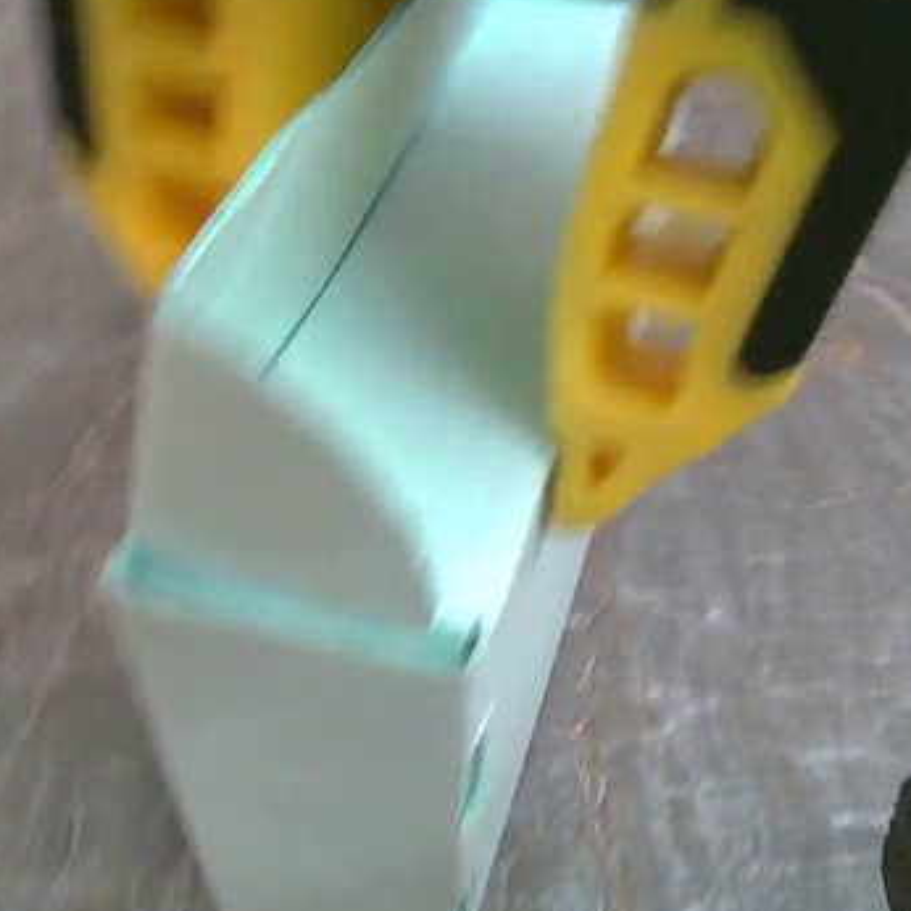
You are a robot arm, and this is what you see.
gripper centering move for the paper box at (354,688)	5 mm to the left; 2 mm up
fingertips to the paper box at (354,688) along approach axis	15 mm
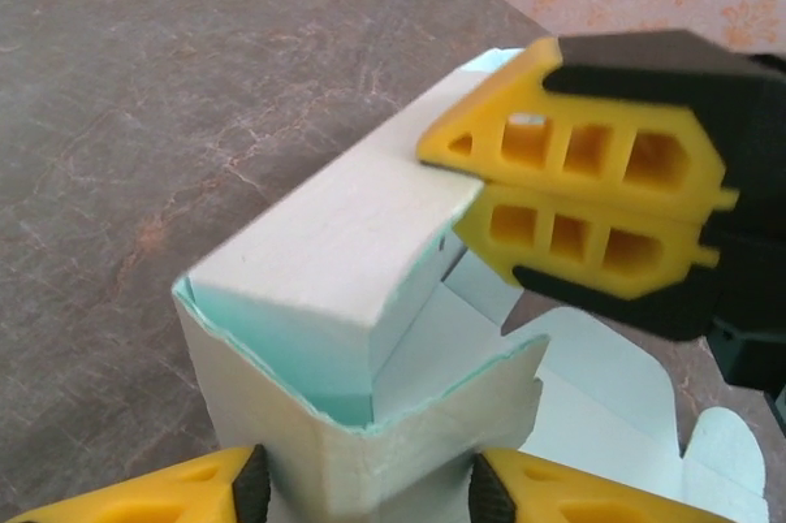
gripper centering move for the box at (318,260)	9 mm to the left; 37 mm up
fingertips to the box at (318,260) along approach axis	13 mm
